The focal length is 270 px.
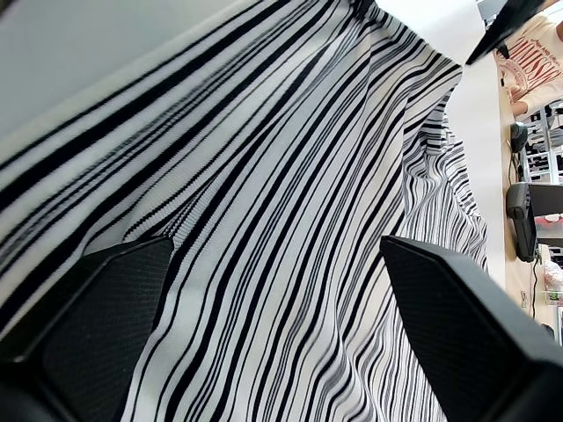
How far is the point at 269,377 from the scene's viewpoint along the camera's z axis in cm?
13.0

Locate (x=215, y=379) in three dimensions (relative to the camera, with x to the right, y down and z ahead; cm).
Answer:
(-2.7, 6.4, 11.2)

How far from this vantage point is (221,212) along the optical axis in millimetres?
116

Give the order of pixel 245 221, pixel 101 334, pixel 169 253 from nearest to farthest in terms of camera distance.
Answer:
pixel 101 334 → pixel 169 253 → pixel 245 221

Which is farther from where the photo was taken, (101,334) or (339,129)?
(339,129)

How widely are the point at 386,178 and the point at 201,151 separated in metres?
0.140

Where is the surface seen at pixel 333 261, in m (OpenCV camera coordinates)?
(0.033, 0.020, 0.159)

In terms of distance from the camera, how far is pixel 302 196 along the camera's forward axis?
147mm

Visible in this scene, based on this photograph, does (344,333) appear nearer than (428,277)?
No

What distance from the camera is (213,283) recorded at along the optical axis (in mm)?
113

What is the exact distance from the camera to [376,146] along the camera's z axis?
19.1 cm

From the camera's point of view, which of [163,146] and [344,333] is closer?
[163,146]

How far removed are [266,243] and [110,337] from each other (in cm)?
7.7

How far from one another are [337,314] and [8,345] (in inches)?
5.55

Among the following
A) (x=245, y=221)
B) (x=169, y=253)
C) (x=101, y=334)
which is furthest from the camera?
(x=245, y=221)

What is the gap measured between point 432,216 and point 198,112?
23.4 centimetres

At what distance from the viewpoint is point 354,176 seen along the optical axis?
0.576 feet

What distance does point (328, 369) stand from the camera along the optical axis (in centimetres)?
15.2

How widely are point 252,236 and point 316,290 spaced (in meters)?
0.051

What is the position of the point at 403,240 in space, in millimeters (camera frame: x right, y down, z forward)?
(42, 4, 90)

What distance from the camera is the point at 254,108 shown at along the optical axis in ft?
0.416

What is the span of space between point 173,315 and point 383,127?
185mm

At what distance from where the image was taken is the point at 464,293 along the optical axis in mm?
58
